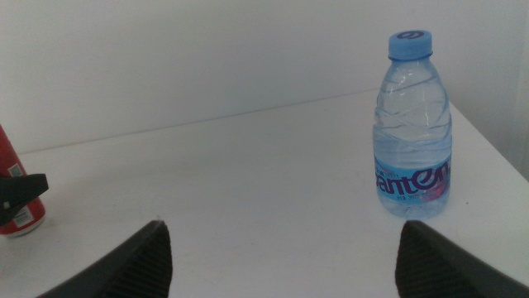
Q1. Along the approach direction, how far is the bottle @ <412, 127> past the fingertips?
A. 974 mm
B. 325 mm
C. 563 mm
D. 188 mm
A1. D. 188 mm

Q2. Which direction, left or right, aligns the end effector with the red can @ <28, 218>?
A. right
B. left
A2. B. left

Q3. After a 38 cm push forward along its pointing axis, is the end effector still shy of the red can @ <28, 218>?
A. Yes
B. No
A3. B. No

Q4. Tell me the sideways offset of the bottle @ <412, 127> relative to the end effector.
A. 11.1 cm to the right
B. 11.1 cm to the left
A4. A. 11.1 cm to the right

